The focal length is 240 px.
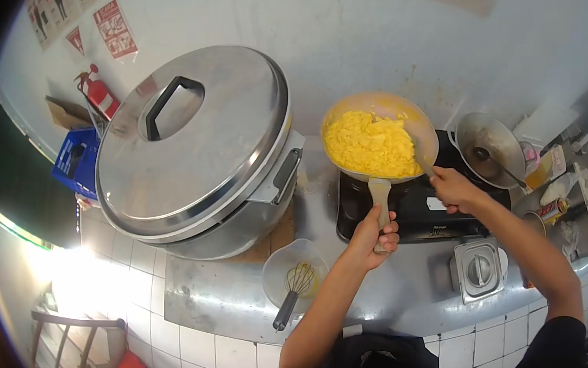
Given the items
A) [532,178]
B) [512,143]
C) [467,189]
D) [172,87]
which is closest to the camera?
[467,189]

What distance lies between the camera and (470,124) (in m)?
0.58

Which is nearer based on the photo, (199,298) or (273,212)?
(273,212)

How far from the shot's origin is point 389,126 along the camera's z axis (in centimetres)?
58.0

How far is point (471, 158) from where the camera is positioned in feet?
2.00

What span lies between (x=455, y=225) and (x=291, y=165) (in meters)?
0.61

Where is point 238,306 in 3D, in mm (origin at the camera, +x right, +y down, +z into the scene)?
(-182, 357, 630)

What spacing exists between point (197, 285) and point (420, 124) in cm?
83.7

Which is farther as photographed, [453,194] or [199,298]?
[199,298]

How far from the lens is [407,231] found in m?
0.70

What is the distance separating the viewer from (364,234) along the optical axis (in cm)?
38.9

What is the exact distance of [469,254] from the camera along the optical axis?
0.51m

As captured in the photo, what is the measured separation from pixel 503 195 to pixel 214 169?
821mm

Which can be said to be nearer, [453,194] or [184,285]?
[453,194]

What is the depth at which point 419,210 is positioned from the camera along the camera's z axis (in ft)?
2.37

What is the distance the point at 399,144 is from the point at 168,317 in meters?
0.90

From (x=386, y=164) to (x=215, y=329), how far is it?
2.262 feet

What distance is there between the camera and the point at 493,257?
492 millimetres

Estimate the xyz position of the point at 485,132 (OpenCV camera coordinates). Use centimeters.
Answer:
(63.3, -17.5, 59.4)

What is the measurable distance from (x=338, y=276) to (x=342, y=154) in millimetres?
313

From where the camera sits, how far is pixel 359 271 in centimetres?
36.8

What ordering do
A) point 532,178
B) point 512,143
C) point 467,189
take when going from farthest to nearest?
point 532,178 > point 512,143 > point 467,189

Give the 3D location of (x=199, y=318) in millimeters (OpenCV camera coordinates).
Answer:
(-318, 410, 621)
